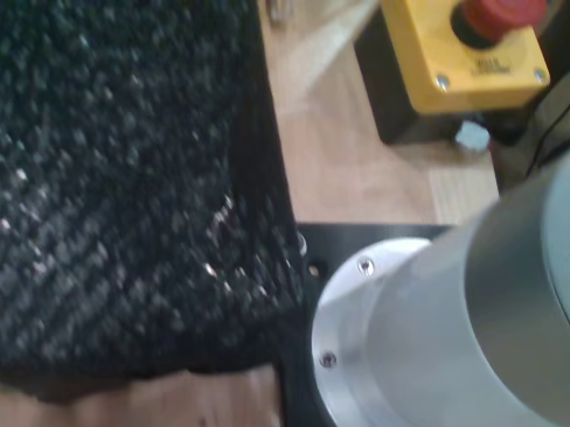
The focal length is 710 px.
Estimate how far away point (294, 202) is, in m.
0.379
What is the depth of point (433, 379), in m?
0.272
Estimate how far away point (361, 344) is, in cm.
33.7
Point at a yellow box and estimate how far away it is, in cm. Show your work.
Position in the image: (459, 46)
Endpoints: (396, 58), (543, 58)
Apparent span = 543 - 396 = 147 px
Real span ~ 7.0 cm
Distance from the camera = focal length * real span / apparent span = 710 * 7.0 / 147 = 33.8 cm
